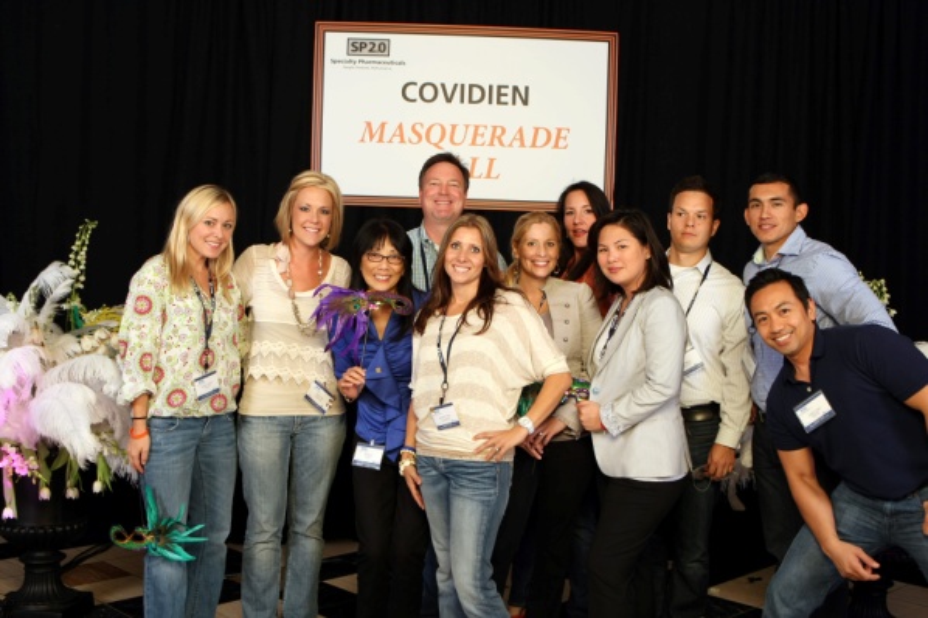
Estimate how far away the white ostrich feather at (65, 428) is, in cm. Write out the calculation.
Endpoints: (80, 383), (80, 466)
True span ≈ 27.3 cm
Span in the image = 466 − 383 = 83 px
Focal length ≈ 920 px
Depth = focal length × true span / span in the image = 920 × 27.3 / 83 = 302.6 cm
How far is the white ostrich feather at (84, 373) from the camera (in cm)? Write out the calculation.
Endpoints: (40, 377), (120, 384)
True span ≈ 27.0 cm
Span in the image = √((120 − 40)² + (384 − 377)²) = 80 px
Depth = focal length × true span / span in the image = 920 × 27.0 / 80 = 310.5 cm
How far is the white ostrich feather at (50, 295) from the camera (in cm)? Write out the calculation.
Endpoints: (67, 264), (30, 318)
True span ≈ 23.8 cm
Span in the image = √((67 − 30)² + (318 − 264)²) = 65 px
Depth = focal length × true span / span in the image = 920 × 23.8 / 65 = 336.9 cm
